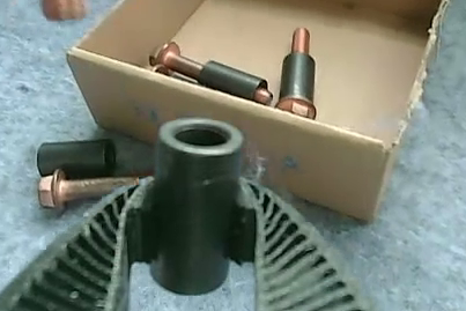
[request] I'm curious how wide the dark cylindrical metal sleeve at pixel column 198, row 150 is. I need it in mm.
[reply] About 18 mm, judging by the image.
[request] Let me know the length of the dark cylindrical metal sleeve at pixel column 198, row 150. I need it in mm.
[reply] Around 39 mm, longest side.
